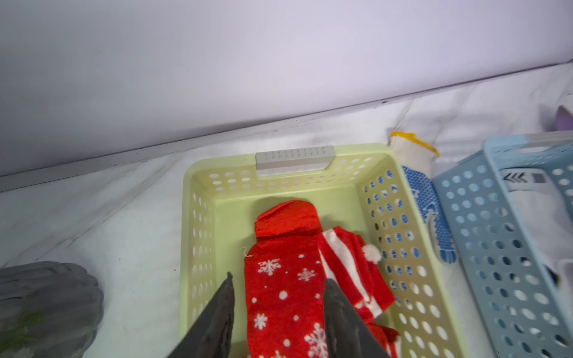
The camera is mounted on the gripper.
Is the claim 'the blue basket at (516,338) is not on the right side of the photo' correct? no
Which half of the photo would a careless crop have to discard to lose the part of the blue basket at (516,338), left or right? right
